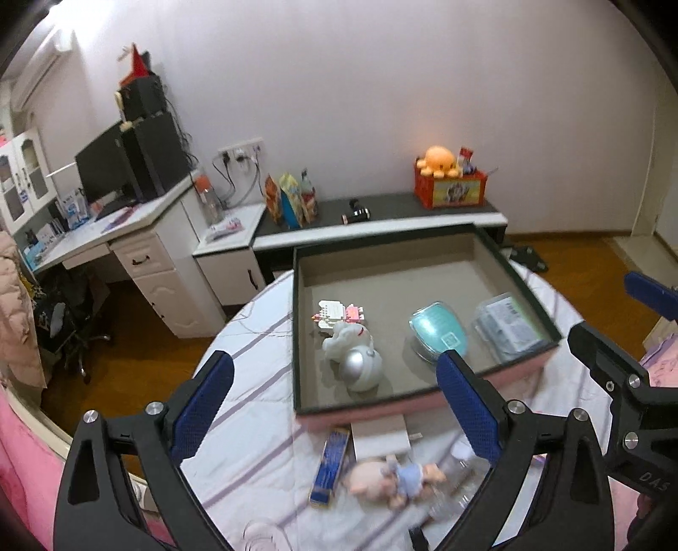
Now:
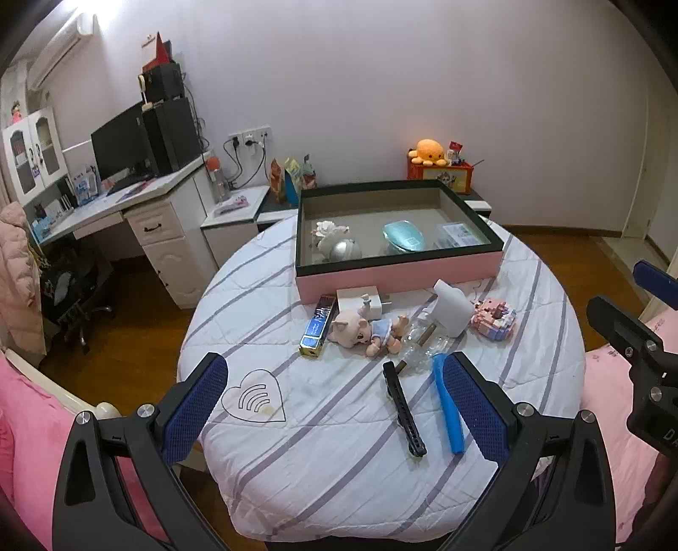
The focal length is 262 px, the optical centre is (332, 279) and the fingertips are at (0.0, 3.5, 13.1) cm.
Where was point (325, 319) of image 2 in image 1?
[338, 465]
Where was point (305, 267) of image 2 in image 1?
[307, 409]
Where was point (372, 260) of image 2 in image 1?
[398, 399]
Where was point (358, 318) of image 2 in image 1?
[380, 479]
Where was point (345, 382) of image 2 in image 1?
[364, 537]
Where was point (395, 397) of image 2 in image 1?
out of view
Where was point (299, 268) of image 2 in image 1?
[298, 407]
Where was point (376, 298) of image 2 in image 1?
[403, 435]
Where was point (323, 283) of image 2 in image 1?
[333, 418]
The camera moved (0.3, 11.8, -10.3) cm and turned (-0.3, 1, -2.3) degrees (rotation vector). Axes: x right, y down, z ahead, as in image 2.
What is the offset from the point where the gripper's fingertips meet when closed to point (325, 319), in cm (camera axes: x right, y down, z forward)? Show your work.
In image 1: (338, 465)
Lens distortion: too large to triangulate
Estimated depth: about 29.2 cm
Right of the camera = (x - centre x) * depth / focal length = (325 - 332) * 29.2 / 262 = -0.8 cm
Down from the camera = (y - centre y) * depth / focal length = (319 - 279) * 29.2 / 262 = 4.5 cm
From the fingertips = (right, down, depth) - fingertips = (-0.8, 4.5, 29.2) - (0.0, 3.5, 13.1) = (-0.8, 1.0, 16.1) cm
Between the fingers? no
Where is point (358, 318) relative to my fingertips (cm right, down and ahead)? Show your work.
In image 1: (380, 479)
Lens distortion: too large to triangulate
Estimated depth: about 26.4 cm
Right of the camera = (x - centre x) * depth / focal length = (358 - 332) * 26.4 / 262 = 2.6 cm
Down from the camera = (y - centre y) * depth / focal length = (318 - 279) * 26.4 / 262 = 3.9 cm
From the fingertips = (right, down, depth) - fingertips = (2.6, 3.9, 26.4) - (0.0, 3.5, 13.1) = (2.6, 0.4, 13.3) cm
Between the fingers? no
